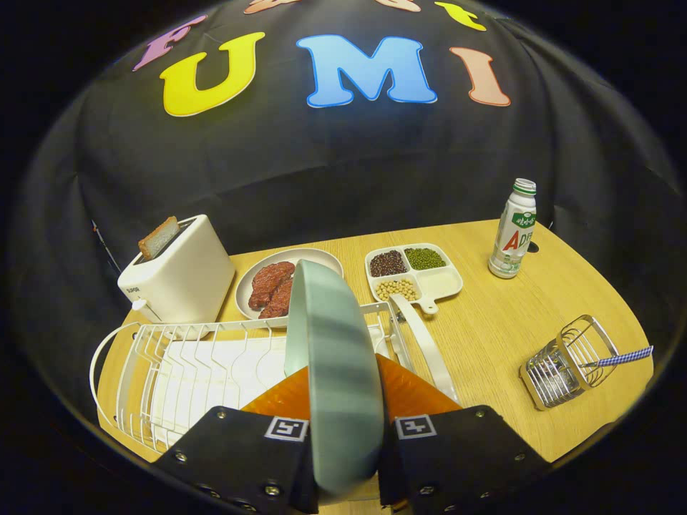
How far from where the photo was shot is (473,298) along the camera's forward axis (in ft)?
1.116

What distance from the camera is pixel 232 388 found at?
0.776ft

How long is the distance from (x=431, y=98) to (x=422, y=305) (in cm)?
61.9

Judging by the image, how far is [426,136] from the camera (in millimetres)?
535

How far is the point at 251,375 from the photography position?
256mm

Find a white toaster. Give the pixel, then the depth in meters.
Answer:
(179, 275), 0.290 meters

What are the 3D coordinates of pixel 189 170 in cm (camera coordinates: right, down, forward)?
(-41.7, -27.3, 49.2)

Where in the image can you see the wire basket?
[562, 365]

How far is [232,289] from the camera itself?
17.39 inches

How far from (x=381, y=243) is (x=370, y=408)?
1.544 feet

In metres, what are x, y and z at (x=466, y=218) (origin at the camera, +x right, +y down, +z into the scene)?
(0.403, -0.152, 0.690)

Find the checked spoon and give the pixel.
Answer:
(623, 357)

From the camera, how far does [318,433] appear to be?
0.179 ft

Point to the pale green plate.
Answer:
[337,365]

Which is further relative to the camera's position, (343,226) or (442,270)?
(343,226)

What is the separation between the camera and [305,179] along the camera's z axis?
57.0cm

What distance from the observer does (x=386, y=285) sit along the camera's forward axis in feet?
1.252

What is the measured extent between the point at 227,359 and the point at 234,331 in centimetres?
6.0

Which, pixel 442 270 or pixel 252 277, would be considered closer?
pixel 442 270

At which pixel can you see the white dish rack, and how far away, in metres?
(197, 365), 0.267 metres

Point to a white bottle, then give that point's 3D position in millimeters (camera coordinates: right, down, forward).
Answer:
(514, 232), at (276, -50, 307)

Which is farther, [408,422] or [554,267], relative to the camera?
[554,267]

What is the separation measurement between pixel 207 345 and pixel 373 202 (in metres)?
0.559
